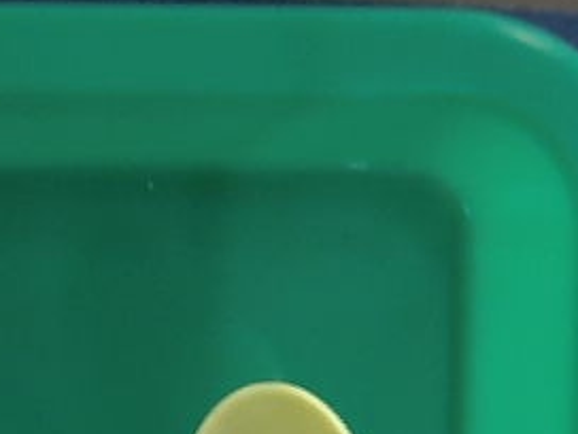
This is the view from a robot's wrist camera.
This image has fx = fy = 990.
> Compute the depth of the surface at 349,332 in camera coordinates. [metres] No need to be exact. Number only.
0.19
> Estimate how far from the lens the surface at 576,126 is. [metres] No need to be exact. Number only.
0.17
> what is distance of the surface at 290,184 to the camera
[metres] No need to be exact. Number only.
0.19
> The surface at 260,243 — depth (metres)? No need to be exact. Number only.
0.19
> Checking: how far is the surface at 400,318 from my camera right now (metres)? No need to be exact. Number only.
0.19
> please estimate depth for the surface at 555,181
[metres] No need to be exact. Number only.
0.17
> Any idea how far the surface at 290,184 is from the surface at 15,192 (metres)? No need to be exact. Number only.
0.05
